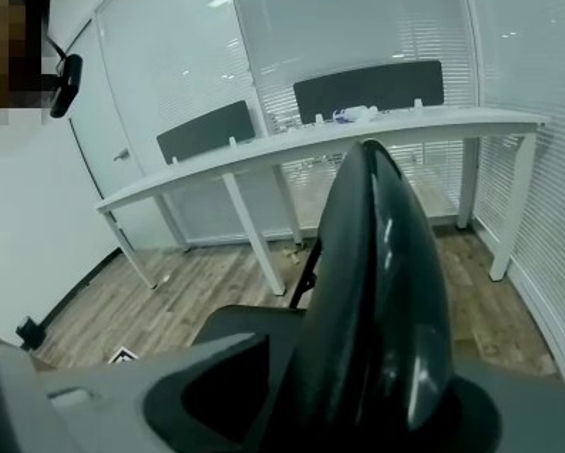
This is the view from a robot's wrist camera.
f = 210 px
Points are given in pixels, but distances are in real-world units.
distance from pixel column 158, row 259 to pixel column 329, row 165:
1.82 m
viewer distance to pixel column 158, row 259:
2.01 m
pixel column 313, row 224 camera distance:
1.54 m
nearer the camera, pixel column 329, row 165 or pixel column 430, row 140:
Pixel column 430, row 140
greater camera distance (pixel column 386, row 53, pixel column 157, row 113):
Pixel column 157, row 113
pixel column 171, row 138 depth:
1.45 m
